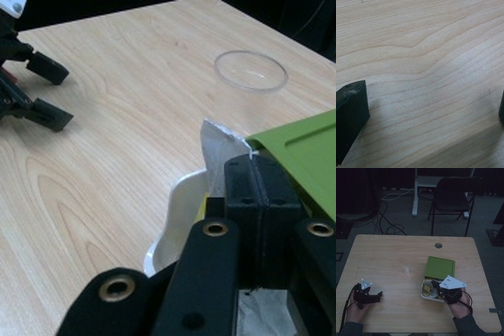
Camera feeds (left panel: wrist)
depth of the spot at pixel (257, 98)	26.0 cm
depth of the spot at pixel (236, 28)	54.4 cm
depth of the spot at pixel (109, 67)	43.7 cm
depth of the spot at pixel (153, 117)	37.0 cm
